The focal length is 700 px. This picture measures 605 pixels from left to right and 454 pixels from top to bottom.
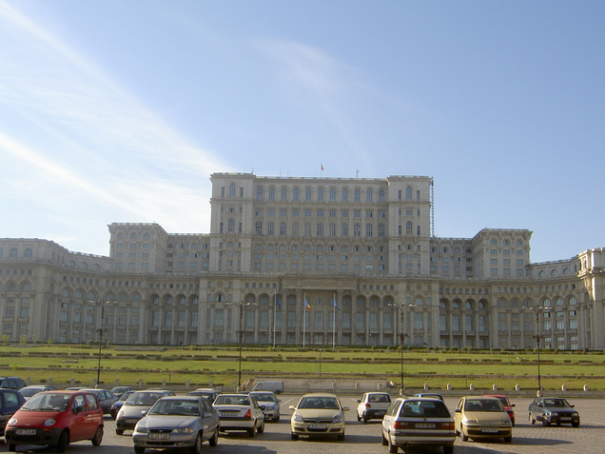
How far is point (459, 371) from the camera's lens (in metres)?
79.3

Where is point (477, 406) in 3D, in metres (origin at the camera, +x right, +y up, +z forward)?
(7.30, -7.52, 29.14)

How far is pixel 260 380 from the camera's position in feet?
233

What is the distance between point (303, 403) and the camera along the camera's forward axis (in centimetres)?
2951

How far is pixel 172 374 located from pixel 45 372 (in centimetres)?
1311

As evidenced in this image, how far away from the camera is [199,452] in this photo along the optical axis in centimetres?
2429

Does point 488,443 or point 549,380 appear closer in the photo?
point 488,443

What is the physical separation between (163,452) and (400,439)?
827 centimetres

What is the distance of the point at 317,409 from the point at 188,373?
49.5m

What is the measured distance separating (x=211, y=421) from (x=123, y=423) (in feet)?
18.6

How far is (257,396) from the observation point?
38.0 m

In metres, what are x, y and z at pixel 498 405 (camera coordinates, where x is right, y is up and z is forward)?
(8.19, -7.46, 29.03)

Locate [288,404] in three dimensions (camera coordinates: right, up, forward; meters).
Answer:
(-1.03, -13.38, 53.07)

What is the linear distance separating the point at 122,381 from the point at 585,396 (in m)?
43.5

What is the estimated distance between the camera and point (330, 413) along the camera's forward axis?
2847cm

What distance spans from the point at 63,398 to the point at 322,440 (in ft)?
34.3

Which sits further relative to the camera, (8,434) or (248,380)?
(248,380)

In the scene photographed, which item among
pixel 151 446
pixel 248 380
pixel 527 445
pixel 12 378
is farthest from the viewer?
pixel 248 380

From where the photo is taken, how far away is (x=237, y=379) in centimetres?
7164

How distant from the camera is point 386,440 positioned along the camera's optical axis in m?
26.5

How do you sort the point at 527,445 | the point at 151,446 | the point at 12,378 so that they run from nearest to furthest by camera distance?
1. the point at 151,446
2. the point at 527,445
3. the point at 12,378

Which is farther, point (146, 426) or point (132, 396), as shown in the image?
point (132, 396)

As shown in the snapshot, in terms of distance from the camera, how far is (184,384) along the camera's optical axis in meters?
64.4
